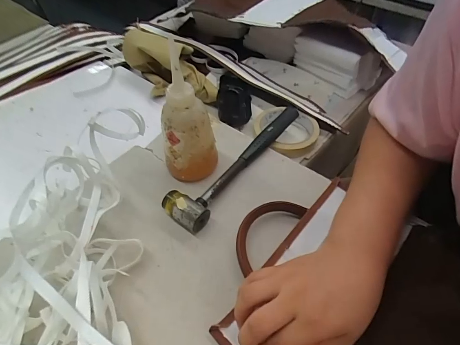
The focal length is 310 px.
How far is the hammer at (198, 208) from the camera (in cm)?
41.5
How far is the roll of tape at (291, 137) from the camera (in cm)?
47.4
